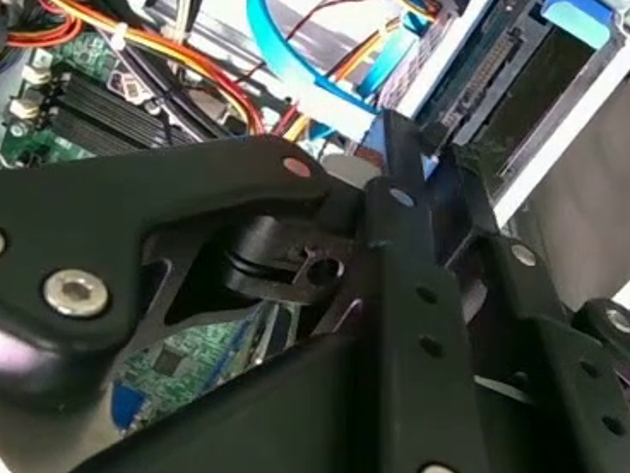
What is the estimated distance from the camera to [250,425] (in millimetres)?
72

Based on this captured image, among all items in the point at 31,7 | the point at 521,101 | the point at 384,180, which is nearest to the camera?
the point at 384,180

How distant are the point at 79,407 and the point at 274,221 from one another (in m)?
0.044

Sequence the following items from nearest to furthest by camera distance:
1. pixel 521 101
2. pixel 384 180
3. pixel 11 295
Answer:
pixel 11 295, pixel 384 180, pixel 521 101

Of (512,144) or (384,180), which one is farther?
(512,144)

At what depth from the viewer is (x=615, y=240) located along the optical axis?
9.57 inches

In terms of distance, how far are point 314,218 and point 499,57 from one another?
0.086 meters

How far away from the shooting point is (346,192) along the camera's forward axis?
0.122 meters

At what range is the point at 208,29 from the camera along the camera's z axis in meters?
0.335

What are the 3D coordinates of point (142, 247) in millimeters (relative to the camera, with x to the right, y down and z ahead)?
(-21, 1, 84)

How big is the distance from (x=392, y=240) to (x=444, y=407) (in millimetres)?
39

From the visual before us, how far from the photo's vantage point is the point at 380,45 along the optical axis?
254mm

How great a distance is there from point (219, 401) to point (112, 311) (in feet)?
0.049

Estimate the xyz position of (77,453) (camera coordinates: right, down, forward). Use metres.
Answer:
(-0.023, 0.021, 0.069)

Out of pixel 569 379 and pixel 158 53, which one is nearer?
pixel 569 379

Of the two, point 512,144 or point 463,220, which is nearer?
point 463,220

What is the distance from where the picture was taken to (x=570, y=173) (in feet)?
1.002

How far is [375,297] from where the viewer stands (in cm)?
9.1

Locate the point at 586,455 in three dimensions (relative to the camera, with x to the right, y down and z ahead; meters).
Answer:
(0.031, 0.025, 0.076)

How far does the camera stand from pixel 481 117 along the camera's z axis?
0.583ft

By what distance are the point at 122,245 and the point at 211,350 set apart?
354 millimetres

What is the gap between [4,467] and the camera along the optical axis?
6.5cm

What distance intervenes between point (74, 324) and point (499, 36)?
0.446 feet
